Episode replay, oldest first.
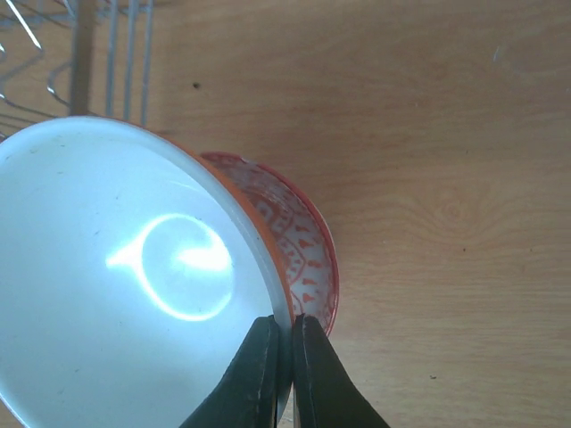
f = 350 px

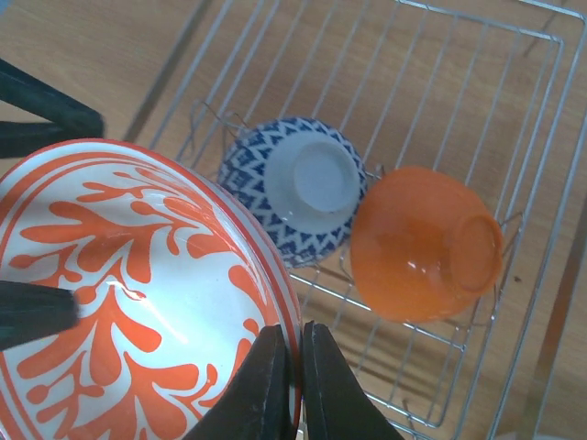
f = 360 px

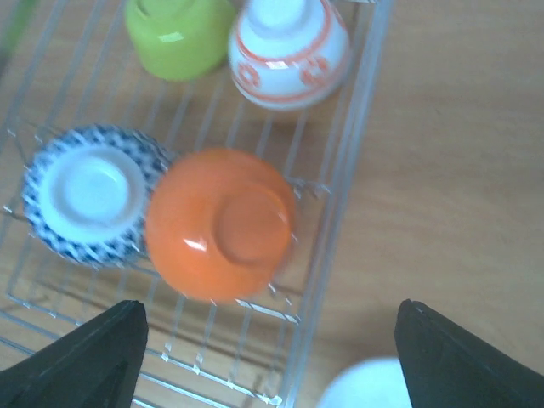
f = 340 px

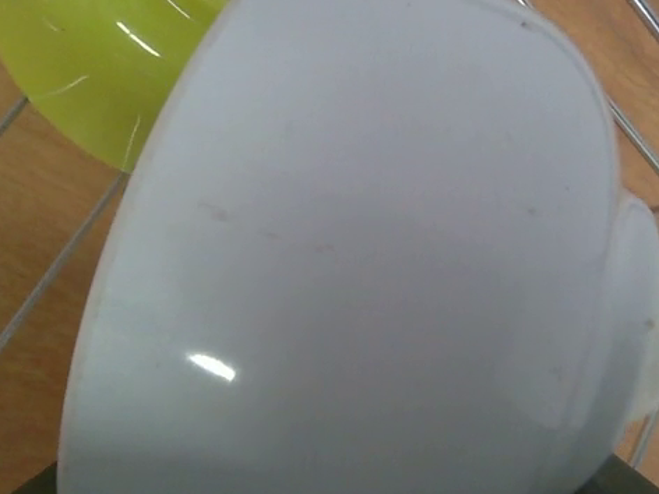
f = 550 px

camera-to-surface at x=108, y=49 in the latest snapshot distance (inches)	4
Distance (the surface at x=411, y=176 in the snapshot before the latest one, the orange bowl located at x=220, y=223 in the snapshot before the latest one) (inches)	7
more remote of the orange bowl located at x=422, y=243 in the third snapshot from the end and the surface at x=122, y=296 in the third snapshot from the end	orange bowl located at x=422, y=243 in the third snapshot from the end
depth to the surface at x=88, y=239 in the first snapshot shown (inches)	5
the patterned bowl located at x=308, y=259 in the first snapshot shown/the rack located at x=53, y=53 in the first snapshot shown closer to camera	patterned bowl
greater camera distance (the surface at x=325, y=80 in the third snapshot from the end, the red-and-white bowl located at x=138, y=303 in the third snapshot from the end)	surface at x=325, y=80 in the third snapshot from the end
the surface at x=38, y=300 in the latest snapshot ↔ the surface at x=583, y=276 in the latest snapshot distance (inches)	6
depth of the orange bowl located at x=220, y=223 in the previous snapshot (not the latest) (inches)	8
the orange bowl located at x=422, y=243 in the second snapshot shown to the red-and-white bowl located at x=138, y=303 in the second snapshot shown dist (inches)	7
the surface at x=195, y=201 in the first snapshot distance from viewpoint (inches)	5
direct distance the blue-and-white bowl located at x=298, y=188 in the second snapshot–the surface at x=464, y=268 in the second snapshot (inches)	4
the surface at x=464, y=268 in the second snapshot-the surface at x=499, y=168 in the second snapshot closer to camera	surface at x=464, y=268 in the second snapshot
